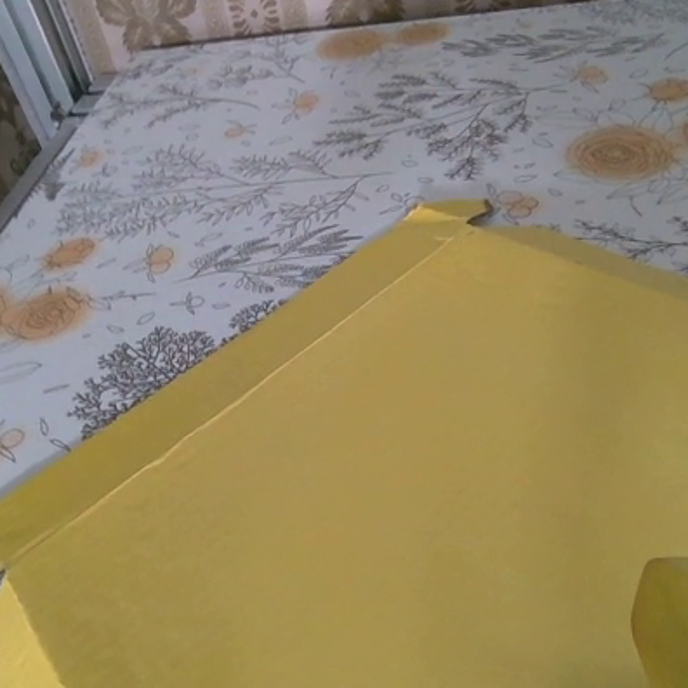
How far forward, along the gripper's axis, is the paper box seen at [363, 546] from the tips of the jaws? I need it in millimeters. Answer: 69 millimeters
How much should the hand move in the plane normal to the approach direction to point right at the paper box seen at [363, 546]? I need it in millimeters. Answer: 20 millimeters to the right, 52 millimeters down
